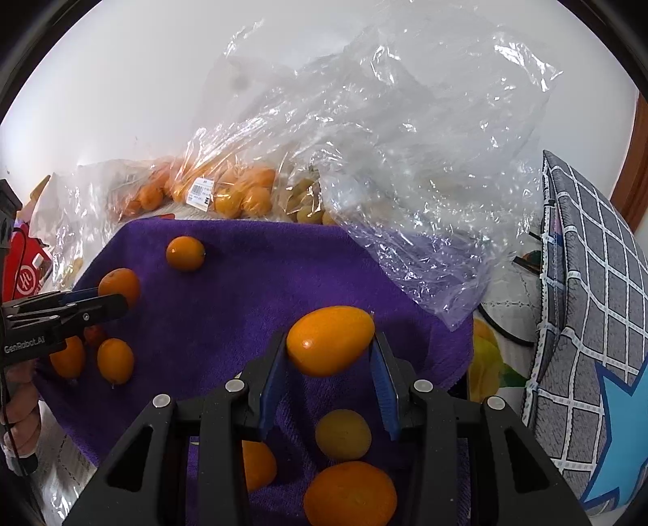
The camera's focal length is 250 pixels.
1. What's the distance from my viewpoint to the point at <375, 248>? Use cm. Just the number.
16.2
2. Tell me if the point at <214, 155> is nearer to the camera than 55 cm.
Yes
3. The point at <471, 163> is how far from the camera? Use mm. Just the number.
128
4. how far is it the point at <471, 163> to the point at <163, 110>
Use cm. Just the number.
43.8
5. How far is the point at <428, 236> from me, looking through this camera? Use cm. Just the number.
15.2
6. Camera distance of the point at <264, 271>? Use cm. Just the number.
19.2
